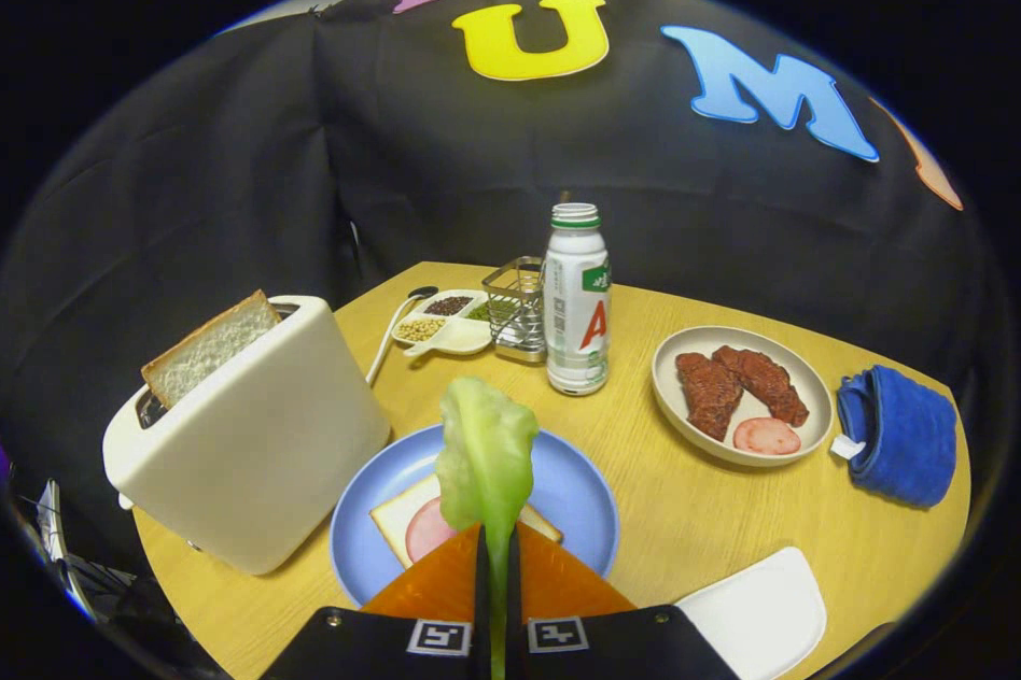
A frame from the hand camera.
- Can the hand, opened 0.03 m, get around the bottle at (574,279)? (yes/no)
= no
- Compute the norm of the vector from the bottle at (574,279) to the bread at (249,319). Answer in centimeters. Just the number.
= 25.5
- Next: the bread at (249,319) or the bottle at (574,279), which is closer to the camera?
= bread
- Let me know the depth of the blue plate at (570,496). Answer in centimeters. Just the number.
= 25.3
